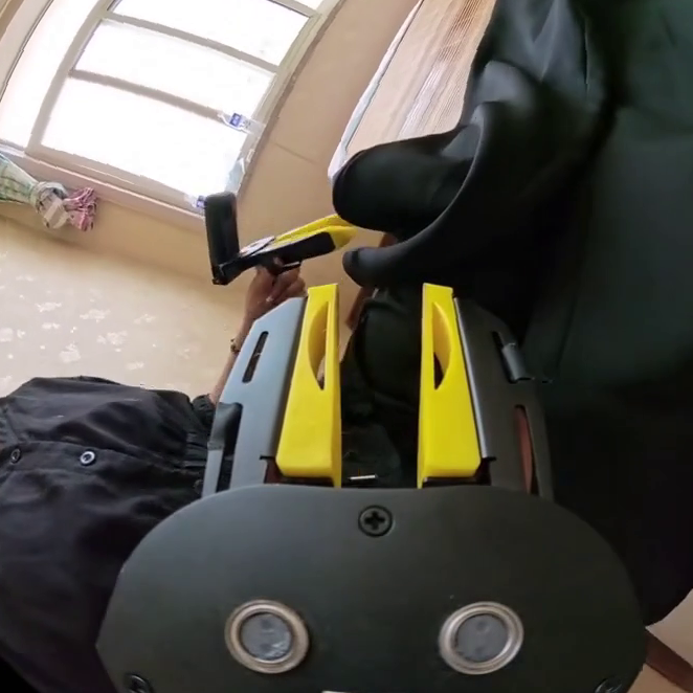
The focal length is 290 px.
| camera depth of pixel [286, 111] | 1.11 meters. |
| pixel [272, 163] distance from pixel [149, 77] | 0.94 meters. |
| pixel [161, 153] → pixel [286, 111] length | 0.72 meters. |
